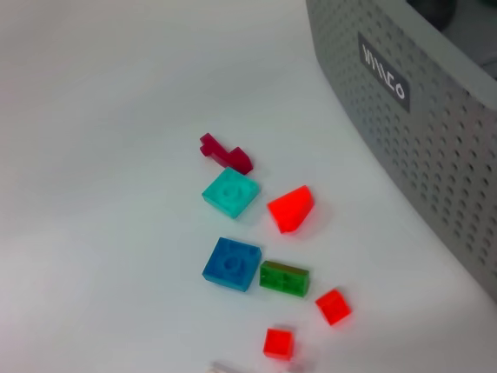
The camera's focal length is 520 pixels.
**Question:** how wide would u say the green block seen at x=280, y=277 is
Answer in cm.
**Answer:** ~1.8 cm

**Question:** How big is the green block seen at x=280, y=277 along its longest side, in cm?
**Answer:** ~3.4 cm

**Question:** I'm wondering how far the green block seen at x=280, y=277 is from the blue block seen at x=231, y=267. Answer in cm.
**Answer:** ~3.5 cm

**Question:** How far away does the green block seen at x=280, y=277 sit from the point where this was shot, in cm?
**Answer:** ~34.8 cm

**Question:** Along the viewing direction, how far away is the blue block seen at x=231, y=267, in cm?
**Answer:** ~36.1 cm

